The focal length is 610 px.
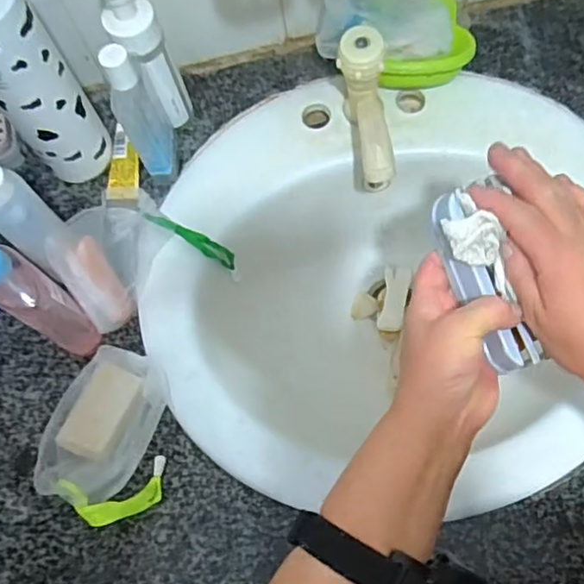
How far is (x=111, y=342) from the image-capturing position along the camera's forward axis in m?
0.588

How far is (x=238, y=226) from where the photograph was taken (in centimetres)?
62.3

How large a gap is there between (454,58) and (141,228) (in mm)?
351

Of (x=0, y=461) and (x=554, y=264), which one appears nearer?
(x=554, y=264)

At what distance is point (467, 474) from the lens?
20.21 inches

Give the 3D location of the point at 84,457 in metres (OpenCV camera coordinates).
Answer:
(-0.179, 0.144, 0.537)

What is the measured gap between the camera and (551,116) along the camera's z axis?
0.613 meters

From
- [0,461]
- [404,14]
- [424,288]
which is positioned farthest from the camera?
[404,14]

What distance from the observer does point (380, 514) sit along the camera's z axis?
1.083ft

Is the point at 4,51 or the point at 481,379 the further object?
the point at 4,51

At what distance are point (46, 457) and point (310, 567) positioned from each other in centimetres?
30.2

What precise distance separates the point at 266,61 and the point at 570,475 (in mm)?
526

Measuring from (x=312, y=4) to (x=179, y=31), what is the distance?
0.138 m

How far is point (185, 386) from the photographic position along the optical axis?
21.57 inches

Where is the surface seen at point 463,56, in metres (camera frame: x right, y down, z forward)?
(0.175, -0.237, 0.637)

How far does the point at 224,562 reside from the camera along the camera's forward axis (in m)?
0.506

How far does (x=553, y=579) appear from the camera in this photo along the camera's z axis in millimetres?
471

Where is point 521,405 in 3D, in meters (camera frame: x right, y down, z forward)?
(0.206, 0.101, 0.528)

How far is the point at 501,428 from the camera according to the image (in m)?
0.525

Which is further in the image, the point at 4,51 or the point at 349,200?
the point at 349,200

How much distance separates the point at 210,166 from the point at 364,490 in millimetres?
406

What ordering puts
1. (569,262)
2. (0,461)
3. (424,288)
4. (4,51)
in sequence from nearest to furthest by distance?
(569,262) < (424,288) < (4,51) < (0,461)

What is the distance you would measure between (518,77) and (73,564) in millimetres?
645
